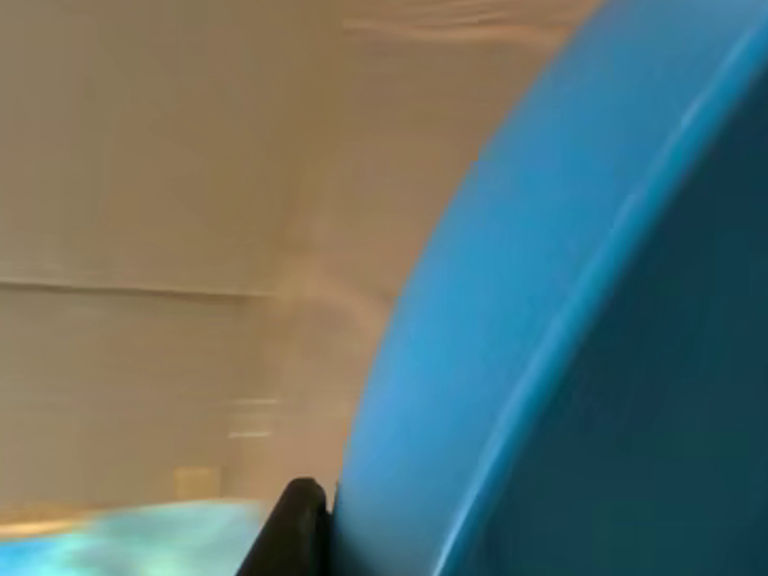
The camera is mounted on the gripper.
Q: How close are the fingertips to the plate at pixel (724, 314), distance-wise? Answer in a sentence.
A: It measures 7.8 centimetres.
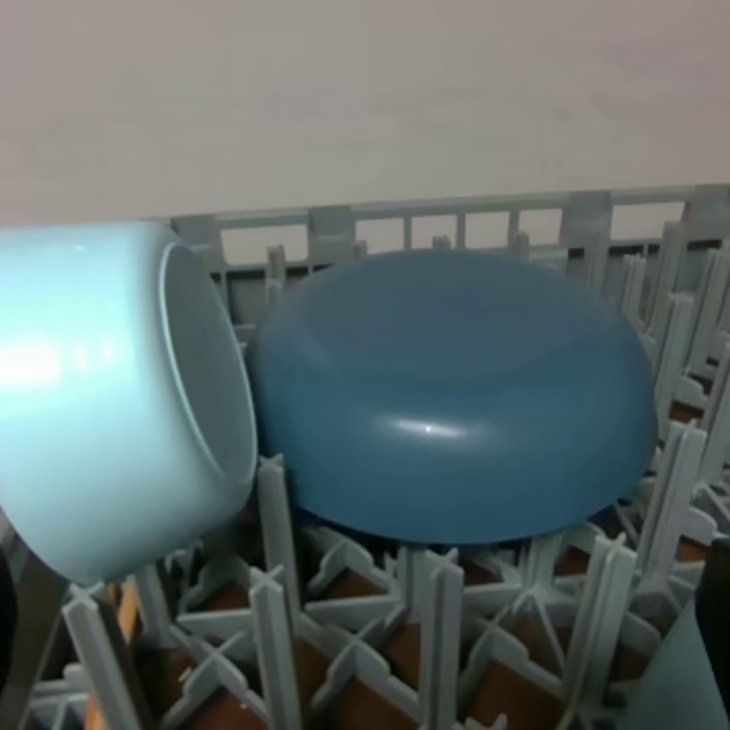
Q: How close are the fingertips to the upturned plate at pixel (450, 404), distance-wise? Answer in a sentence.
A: It measures 15.7 centimetres.
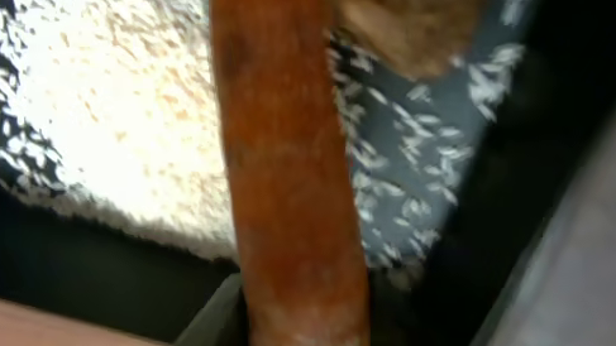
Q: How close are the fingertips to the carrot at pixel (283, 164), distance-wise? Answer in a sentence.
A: It measures 3.8 centimetres.
